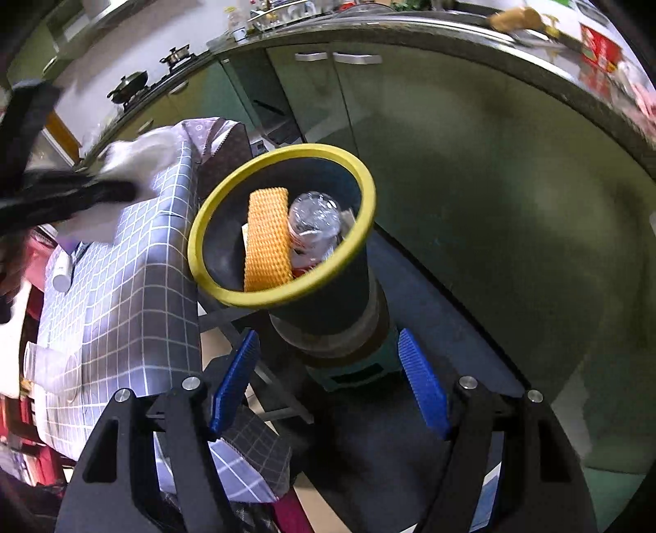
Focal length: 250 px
In the depth comparison of the spot at 371,185 and the spot at 503,263, the closer one is the spot at 371,185.
In the depth comparison of the spot at 520,368 and the spot at 167,115, the closer one is the spot at 520,368.
In the depth comparison of the spot at 238,239 and the spot at 372,127, the closer one is the spot at 238,239.
The camera sees the spot at 306,456 at a depth of 66.5 centimeters.
A string stretched from the spot at 520,368 to the spot at 306,456 would measure 72.4 centimeters.
